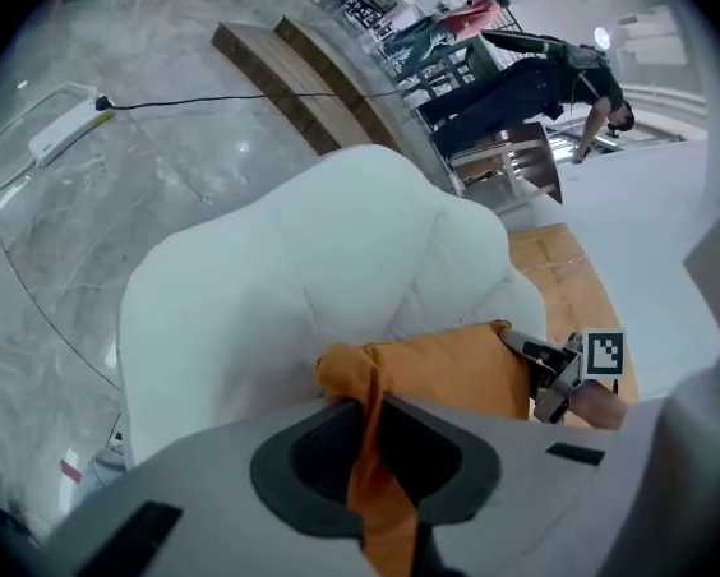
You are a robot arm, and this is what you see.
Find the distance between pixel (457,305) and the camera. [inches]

Approx. 13.1 in.

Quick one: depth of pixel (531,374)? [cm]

Approx. 22.0 cm.

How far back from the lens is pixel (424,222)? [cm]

Approx. 21.7 cm.

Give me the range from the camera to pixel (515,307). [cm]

Approx. 35.8 cm.

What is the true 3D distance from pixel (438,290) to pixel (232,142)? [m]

Approx. 0.663 m.

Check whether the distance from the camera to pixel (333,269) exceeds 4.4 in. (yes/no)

Yes.

